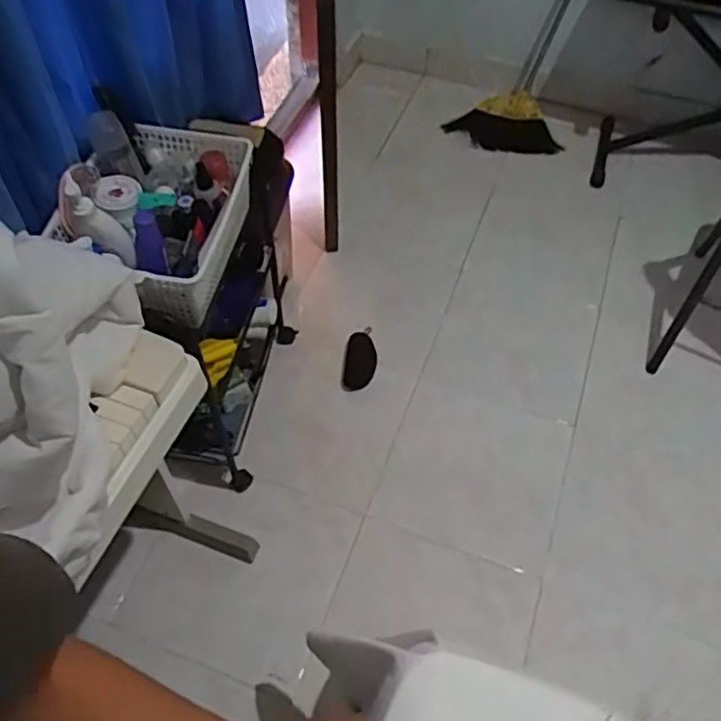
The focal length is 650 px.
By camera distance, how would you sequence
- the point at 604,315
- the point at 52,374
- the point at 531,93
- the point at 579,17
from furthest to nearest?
the point at 531,93
the point at 579,17
the point at 604,315
the point at 52,374

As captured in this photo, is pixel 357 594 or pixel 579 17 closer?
pixel 357 594

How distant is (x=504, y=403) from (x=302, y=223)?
87.4 centimetres

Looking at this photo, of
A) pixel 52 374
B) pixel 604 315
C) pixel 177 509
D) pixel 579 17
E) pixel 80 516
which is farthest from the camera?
pixel 579 17

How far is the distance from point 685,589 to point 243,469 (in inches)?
37.62

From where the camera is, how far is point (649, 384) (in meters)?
1.696

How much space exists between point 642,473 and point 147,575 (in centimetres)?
127.7

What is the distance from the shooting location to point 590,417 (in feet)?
5.651

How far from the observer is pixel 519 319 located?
5.641 feet

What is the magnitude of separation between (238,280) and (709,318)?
1.207 meters

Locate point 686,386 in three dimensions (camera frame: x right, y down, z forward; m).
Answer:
(0.843, 0.068, 1.690)

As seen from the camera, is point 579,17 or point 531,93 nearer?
point 579,17

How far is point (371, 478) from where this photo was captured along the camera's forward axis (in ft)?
4.931

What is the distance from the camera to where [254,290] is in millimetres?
1284

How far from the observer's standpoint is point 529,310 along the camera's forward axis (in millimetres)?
1730

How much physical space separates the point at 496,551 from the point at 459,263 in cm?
89.0

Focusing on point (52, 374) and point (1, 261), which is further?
point (52, 374)

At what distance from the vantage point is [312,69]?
2061 mm

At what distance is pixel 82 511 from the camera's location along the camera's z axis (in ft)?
2.043

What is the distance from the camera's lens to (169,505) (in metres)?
1.331

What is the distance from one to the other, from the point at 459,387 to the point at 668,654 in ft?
2.314

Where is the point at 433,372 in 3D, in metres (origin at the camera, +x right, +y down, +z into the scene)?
(0.179, 0.030, 1.597)

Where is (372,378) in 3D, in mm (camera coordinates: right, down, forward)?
(29, 45, 1613)
